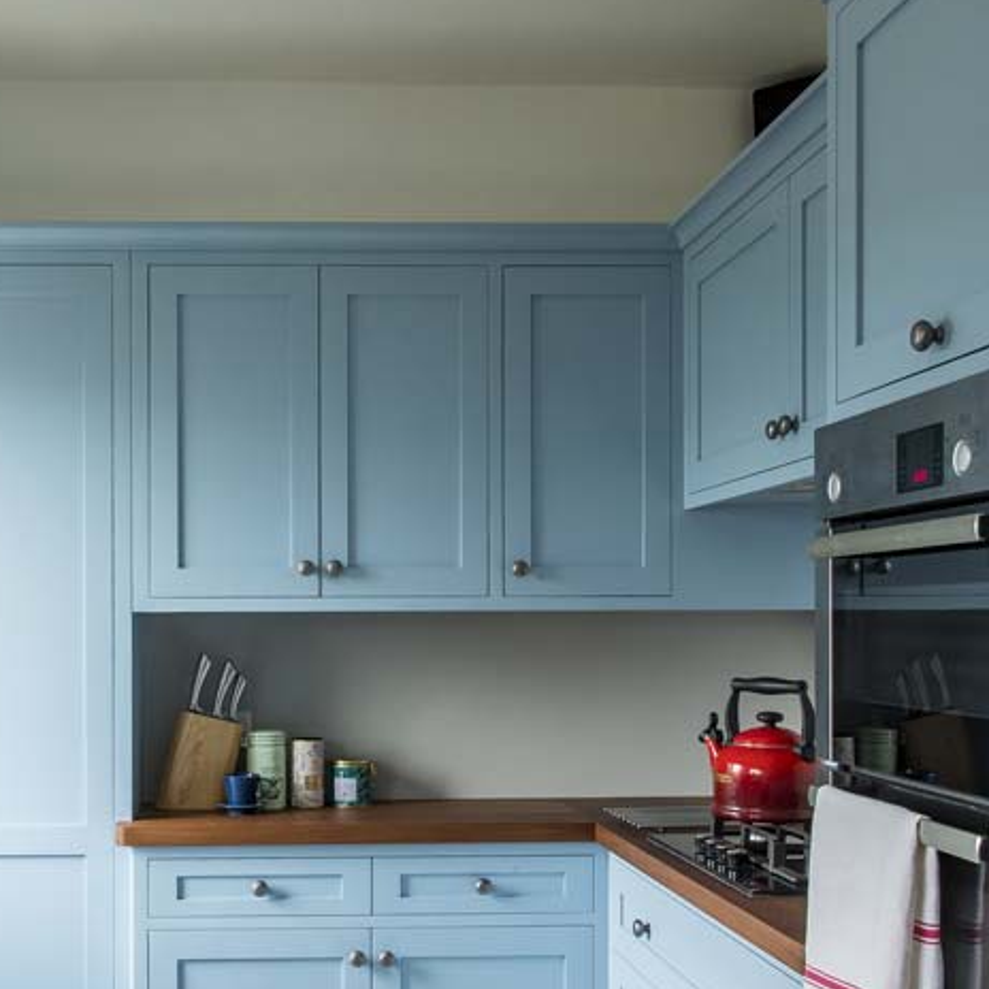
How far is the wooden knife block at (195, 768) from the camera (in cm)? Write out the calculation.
Edge pixels: (211, 714), (185, 813)
Actual size ≈ 24.3 cm
Size in the image = sqrt((211 - 185)^2 + (813 - 714)^2) = 102 px
Focal length ≈ 1250 px
Distance from the camera = focal length * actual size / size in the image = 1250 * 24.3 / 102 = 297.8 cm
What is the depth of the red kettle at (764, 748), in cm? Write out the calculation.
Edge pixels: (757, 676), (757, 824)
Actual size ≈ 27.3 cm
Size in the image = 824 - 676 = 148 px
Distance from the camera = focal length * actual size / size in the image = 1250 * 27.3 / 148 = 230.6 cm
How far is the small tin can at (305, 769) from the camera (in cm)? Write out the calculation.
Edge pixels: (307, 737), (307, 809)
Actual size ≈ 17.5 cm
Size in the image = 809 - 737 = 72 px
Distance from the camera = focal length * actual size / size in the image = 1250 * 17.5 / 72 = 303.8 cm
